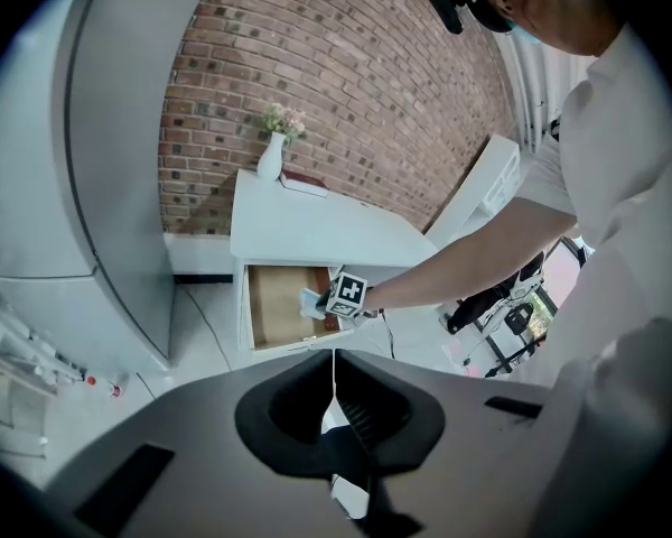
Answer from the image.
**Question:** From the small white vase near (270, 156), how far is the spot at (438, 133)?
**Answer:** 1254mm

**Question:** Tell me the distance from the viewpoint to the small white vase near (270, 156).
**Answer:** 637mm

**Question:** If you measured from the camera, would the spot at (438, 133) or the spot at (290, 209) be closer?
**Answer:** The spot at (290, 209)

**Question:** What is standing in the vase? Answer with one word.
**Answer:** Flowers

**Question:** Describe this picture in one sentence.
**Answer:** A wide-angle view past a dark gripper shows a person in a white top reaching into the open drawer of a white cabinet in front of a brick wall.

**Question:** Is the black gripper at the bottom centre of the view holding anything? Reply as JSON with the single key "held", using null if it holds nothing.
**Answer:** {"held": null}

